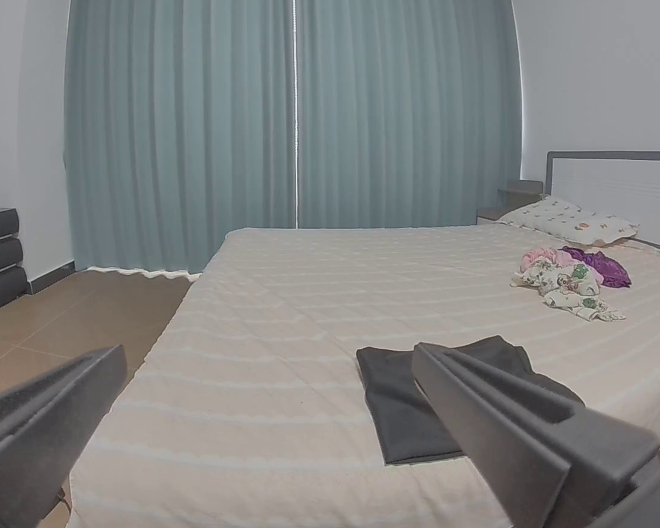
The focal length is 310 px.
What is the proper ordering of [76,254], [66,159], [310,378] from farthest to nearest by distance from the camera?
[76,254] → [66,159] → [310,378]

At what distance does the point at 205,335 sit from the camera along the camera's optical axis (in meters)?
0.617

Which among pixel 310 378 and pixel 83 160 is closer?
pixel 310 378

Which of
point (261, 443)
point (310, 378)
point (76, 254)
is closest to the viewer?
point (261, 443)

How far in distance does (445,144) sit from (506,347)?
1.781 meters

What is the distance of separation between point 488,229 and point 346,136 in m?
1.017

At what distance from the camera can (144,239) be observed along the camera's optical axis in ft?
6.301

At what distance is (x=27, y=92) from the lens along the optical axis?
1.114 metres

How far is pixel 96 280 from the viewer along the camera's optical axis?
70.68 inches

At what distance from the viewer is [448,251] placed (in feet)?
4.326

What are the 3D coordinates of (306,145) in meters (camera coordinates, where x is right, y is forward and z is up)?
(-0.134, 1.876, 0.737)

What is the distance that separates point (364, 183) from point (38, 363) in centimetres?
200.6

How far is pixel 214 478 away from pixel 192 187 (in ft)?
6.106

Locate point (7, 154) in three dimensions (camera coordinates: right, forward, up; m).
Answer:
(-1.854, 1.138, 0.549)

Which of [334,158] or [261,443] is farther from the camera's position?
[334,158]

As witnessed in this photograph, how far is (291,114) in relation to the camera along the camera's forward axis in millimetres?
1796

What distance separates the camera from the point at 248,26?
5.131 feet

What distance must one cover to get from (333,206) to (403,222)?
49.9cm

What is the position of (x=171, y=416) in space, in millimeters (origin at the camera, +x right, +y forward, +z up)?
(-214, 403, -228)

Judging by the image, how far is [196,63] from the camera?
5.223ft

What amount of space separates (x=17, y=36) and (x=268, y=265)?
2.014 meters

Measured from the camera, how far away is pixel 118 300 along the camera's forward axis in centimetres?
159.2

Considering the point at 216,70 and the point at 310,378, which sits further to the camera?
the point at 216,70
